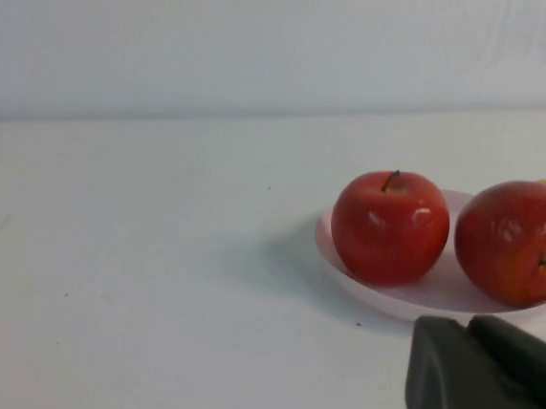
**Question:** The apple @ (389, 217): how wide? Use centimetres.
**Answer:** 7.7 centimetres.

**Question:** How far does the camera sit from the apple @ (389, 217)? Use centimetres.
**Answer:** 37.6 centimetres.

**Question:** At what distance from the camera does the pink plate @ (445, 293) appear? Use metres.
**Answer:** 0.406 metres.

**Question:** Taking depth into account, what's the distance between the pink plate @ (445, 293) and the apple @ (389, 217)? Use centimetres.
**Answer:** 7.7 centimetres.

